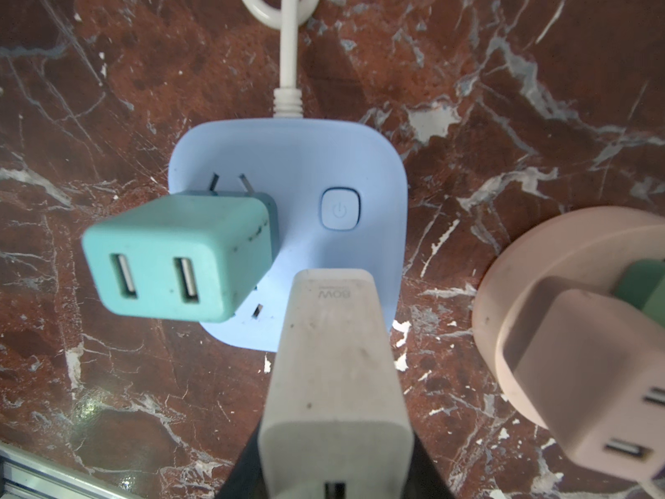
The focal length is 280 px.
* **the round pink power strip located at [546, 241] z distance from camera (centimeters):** 12.1
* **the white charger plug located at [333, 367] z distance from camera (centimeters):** 6.3
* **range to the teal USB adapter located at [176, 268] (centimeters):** 7.2
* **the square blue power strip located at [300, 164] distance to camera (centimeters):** 10.6
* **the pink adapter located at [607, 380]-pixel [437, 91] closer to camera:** pink adapter located at [607, 380]
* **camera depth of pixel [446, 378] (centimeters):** 16.9
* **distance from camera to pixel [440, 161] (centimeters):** 13.0
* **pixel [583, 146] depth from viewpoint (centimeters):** 12.2
